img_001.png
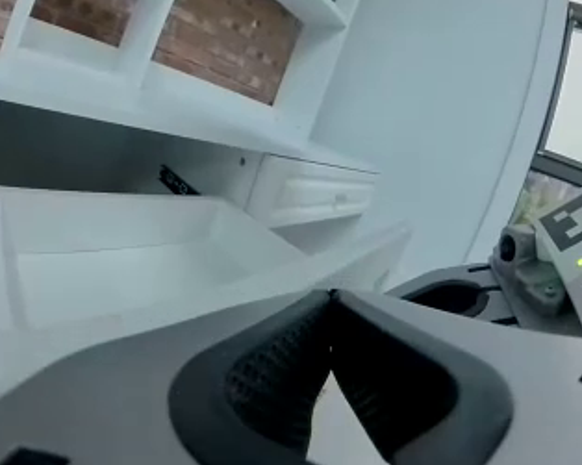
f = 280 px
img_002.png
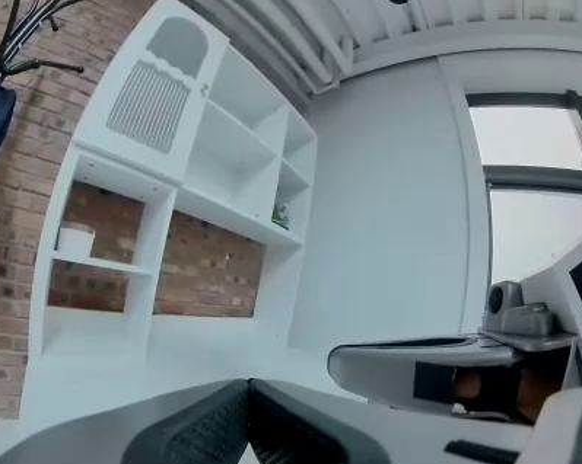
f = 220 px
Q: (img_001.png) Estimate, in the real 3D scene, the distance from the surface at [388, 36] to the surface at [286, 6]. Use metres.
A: Looks like 0.593 m.
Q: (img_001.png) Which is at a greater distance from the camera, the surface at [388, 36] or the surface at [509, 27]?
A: The surface at [388, 36].
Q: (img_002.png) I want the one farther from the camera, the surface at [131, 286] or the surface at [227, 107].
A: It would be the surface at [227, 107].
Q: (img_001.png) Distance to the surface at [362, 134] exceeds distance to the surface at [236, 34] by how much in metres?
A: Depth difference is 0.345 m.
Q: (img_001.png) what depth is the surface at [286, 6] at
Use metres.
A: Its depth is about 0.855 m.
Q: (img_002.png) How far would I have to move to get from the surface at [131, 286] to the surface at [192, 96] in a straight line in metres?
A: ~0.641 m
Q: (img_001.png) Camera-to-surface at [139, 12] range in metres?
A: I'd say 0.567 m.
